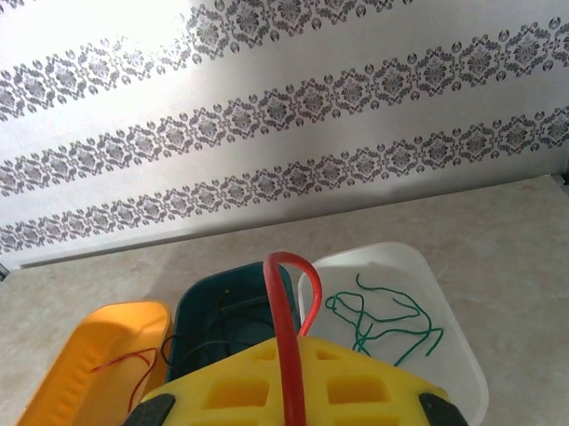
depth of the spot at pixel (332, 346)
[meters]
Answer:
Maybe 0.08 m.
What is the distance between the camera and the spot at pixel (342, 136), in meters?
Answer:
Its depth is about 0.60 m.
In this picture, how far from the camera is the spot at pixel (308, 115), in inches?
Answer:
Its depth is about 23 in.
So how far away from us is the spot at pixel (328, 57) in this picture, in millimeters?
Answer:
Somewhere near 521 mm.
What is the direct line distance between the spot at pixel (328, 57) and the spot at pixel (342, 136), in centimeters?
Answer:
About 13 cm.
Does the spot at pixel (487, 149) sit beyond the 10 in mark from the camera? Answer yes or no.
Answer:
Yes.
